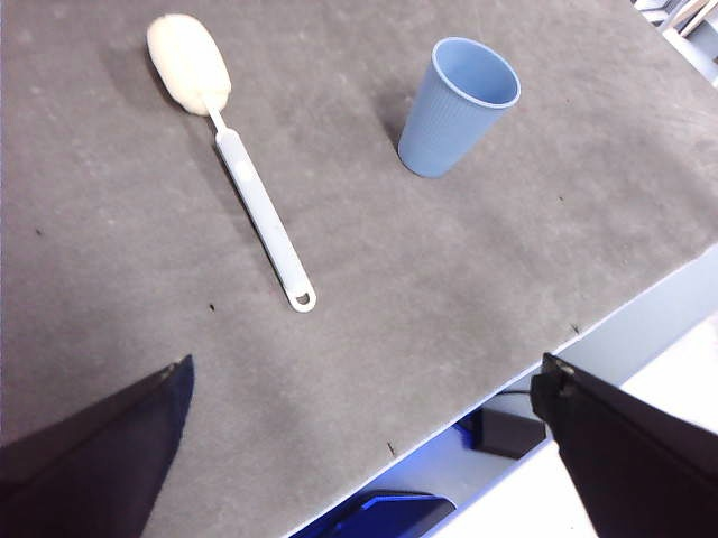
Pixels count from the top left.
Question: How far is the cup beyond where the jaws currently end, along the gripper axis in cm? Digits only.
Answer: 38.7

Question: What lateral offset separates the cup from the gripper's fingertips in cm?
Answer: right: 8.7

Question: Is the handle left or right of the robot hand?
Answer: left

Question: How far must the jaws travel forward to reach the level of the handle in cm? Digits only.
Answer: 25.6

